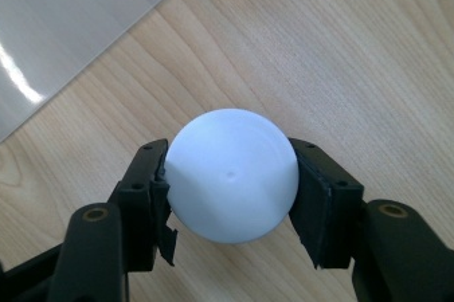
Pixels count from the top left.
- How wide must the gripper open to fit around the white ball at column 231, row 161? Tell me briefly.
- 3.9 centimetres or so.
